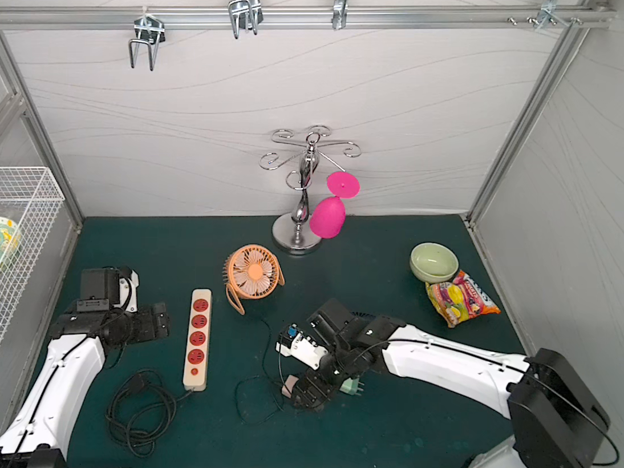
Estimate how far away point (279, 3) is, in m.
0.831
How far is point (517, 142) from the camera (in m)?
1.052
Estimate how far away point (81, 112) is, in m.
1.004
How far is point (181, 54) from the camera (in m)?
0.907
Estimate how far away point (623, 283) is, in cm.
77.0
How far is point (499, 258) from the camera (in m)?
1.185
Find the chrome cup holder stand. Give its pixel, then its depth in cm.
(294, 233), 118.9 cm
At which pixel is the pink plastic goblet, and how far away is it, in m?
(327, 220), 1.017 m
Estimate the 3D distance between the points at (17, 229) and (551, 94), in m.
1.147
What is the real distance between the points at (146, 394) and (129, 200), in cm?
58.3
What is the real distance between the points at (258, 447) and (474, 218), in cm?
92.2
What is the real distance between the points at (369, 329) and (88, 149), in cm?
85.0
